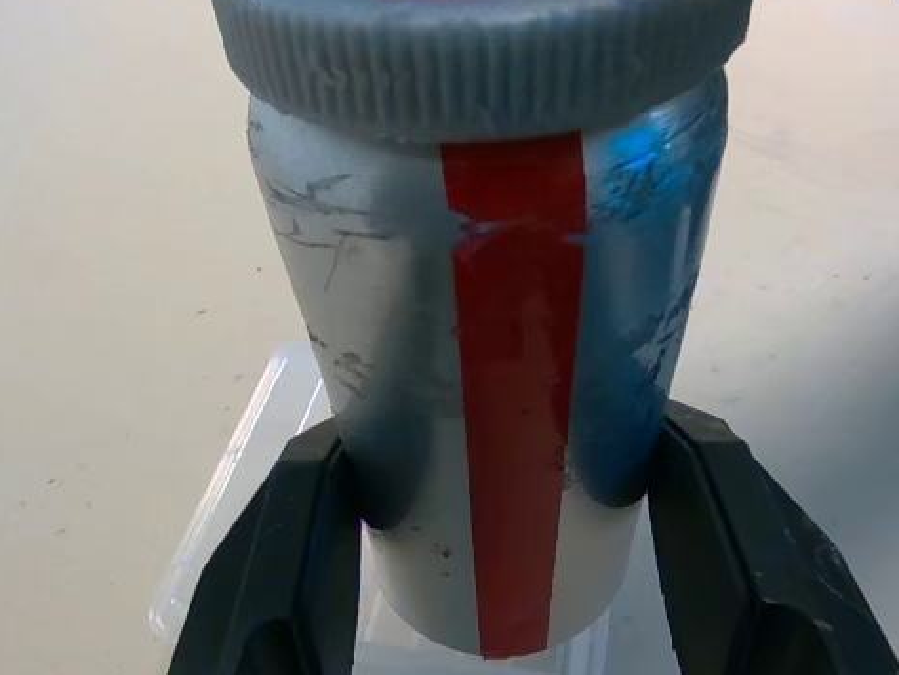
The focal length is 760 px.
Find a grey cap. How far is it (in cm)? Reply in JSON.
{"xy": [389, 40], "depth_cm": 6.7}
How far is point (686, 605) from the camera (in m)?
0.108
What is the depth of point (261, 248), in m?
0.307
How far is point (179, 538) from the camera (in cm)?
22.3
